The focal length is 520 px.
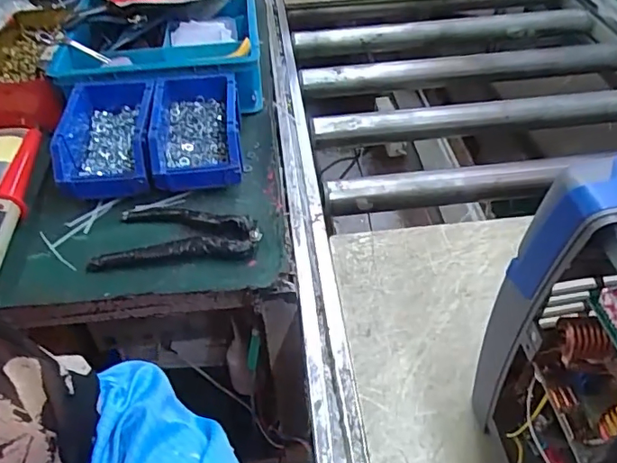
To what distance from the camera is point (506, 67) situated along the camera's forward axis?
3.108 feet

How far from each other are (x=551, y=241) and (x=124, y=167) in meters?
0.510

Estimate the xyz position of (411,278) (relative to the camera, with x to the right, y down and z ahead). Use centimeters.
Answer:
(11.0, 5.1, 55.6)

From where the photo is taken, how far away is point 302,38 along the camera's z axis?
101.9 centimetres

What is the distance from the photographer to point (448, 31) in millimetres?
1029

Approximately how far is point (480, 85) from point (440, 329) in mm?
609

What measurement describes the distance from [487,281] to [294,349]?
0.765 feet

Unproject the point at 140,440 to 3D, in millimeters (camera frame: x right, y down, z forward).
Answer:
(-104, 130, 324)

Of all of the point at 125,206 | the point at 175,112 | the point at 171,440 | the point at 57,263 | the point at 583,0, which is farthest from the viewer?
the point at 583,0

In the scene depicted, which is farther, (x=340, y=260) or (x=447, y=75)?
(x=447, y=75)

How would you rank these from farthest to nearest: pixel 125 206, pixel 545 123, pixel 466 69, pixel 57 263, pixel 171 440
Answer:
1. pixel 466 69
2. pixel 545 123
3. pixel 125 206
4. pixel 57 263
5. pixel 171 440

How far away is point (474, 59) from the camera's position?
0.936 m

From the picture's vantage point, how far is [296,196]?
656 millimetres

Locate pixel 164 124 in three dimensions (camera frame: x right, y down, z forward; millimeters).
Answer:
(-188, -139, 677)

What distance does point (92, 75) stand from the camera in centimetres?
68.5

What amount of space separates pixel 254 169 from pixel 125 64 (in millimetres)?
223

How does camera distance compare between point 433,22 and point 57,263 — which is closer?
point 57,263

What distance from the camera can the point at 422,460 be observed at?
0.419 meters

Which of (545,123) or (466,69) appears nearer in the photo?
(545,123)

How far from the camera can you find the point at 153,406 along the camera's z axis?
0.331m

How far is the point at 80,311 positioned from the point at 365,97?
0.623 metres

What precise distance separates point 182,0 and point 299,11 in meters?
0.371

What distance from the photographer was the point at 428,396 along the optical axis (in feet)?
1.501
